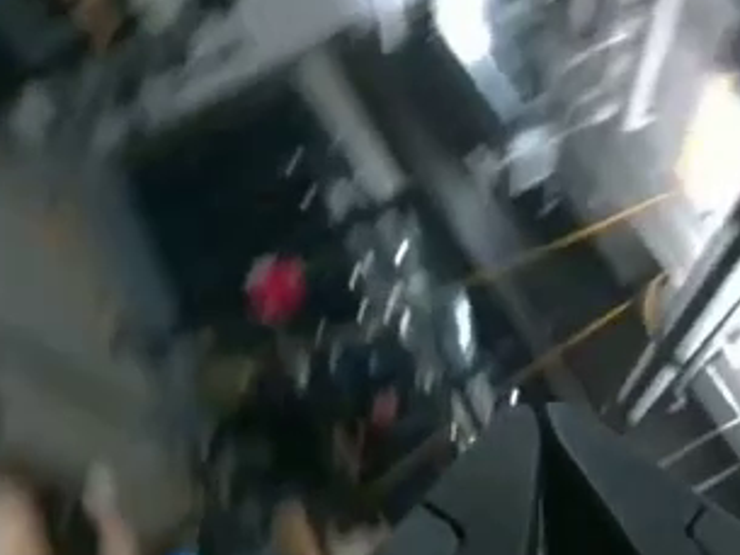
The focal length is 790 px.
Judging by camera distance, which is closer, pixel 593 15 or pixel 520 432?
pixel 520 432

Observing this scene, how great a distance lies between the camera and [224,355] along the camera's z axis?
17.278 feet

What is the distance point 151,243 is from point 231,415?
4.449 feet

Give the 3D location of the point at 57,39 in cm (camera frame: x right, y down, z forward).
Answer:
(-146.7, -112.9, 398.7)

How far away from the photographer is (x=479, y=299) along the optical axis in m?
4.832

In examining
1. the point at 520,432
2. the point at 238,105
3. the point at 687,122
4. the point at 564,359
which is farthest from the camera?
the point at 238,105

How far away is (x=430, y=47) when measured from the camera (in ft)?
16.474

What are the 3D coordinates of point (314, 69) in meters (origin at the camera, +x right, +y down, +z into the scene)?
(-0.359, -1.423, 5.510)

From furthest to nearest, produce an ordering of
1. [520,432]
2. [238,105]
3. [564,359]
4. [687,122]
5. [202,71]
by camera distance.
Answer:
[238,105] > [202,71] > [564,359] > [687,122] > [520,432]

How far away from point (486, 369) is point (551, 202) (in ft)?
3.747

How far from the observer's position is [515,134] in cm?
474.9

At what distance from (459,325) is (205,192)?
6.671ft

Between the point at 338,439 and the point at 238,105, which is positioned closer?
the point at 338,439

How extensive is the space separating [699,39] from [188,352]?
3757 mm

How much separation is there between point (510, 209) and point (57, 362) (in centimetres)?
272.0

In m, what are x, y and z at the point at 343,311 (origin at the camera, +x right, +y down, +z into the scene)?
(-0.152, 0.220, 5.081)

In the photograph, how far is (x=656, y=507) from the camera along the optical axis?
7.0 centimetres

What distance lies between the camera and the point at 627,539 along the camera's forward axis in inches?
2.57

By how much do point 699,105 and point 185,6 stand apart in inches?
116.27

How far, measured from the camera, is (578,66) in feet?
12.383

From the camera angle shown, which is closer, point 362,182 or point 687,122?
point 687,122

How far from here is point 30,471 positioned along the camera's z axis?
0.739 m

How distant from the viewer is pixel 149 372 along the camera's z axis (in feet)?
15.978
